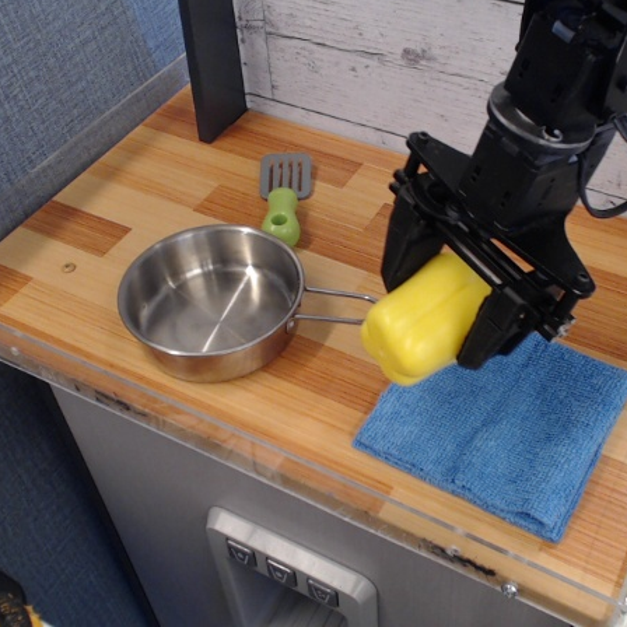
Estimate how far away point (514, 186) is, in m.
0.312
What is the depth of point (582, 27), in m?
0.283
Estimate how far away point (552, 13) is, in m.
0.284
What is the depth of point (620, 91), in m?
0.284
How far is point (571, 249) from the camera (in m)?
0.329
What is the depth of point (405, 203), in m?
0.355
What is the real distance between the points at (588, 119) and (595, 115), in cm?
1.0
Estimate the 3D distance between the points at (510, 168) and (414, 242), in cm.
6.9
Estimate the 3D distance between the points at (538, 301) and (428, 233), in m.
0.069
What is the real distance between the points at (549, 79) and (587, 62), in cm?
1.6
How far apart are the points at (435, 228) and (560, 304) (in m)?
0.065
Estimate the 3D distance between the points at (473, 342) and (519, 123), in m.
0.097
